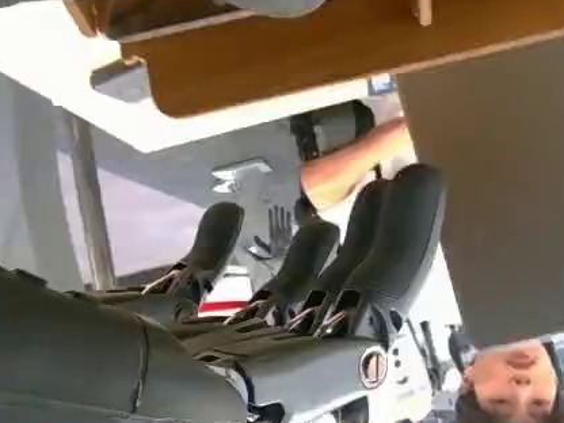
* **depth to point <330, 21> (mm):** 208
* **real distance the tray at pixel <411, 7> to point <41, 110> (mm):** 1540
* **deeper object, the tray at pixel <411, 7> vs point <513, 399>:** point <513, 399>
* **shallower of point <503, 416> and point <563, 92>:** point <563, 92>
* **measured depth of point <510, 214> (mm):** 292
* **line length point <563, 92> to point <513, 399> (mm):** 814
